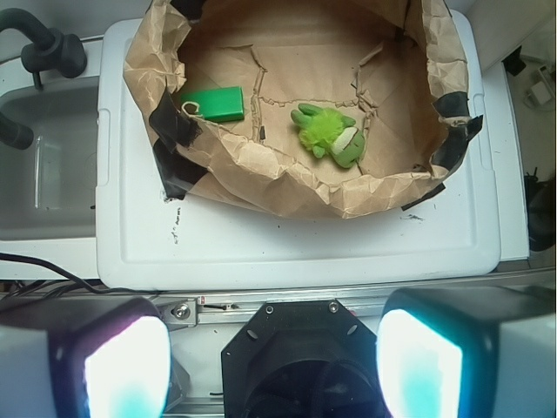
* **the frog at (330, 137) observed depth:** 274 millimetres.
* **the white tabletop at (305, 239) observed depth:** 300 millimetres.
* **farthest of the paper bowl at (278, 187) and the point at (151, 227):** The point at (151, 227).
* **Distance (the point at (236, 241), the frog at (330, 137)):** 141 millimetres.
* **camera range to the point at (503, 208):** 302 millimetres.
